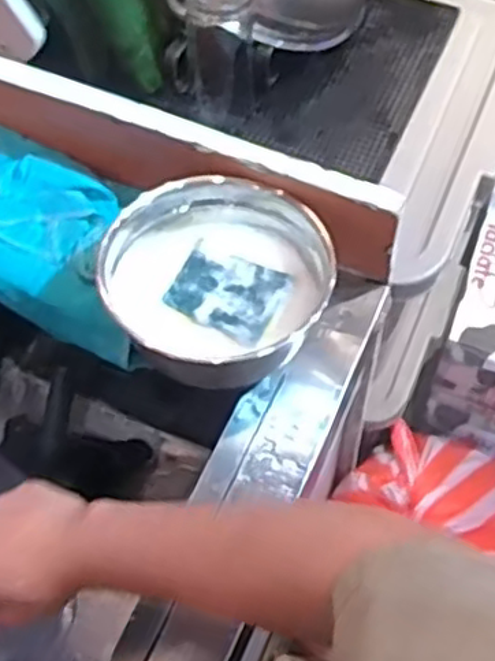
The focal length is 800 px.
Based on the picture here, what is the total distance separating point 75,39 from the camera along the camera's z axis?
833 millimetres

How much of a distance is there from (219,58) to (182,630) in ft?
1.748

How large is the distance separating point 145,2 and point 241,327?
0.435 m

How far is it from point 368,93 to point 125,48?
26.1 cm

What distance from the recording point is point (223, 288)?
2.092 ft

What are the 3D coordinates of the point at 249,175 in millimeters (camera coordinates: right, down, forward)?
(2, -124, 635)

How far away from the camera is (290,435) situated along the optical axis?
626mm

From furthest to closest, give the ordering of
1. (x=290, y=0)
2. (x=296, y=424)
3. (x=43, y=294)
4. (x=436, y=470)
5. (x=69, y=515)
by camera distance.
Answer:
(x=436, y=470) → (x=290, y=0) → (x=43, y=294) → (x=296, y=424) → (x=69, y=515)

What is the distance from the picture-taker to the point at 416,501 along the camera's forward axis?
109.4cm

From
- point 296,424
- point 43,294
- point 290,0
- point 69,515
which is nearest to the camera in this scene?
point 69,515

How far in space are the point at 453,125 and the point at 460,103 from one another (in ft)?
0.104

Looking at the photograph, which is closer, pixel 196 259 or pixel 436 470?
pixel 196 259

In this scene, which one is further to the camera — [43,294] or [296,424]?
[43,294]

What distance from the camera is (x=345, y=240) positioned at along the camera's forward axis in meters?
0.628

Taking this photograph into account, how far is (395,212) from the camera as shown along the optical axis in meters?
0.593

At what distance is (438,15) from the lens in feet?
2.935

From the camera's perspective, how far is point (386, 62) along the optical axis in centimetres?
86.9

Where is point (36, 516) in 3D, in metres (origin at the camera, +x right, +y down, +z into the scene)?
(-0.125, 0.111, 0.489)

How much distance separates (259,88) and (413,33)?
0.200 m

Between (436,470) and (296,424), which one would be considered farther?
(436,470)

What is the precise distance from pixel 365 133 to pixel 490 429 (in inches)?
24.55

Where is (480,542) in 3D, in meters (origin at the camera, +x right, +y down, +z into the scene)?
(0.327, 0.296, 1.101)

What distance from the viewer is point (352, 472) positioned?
1.150m
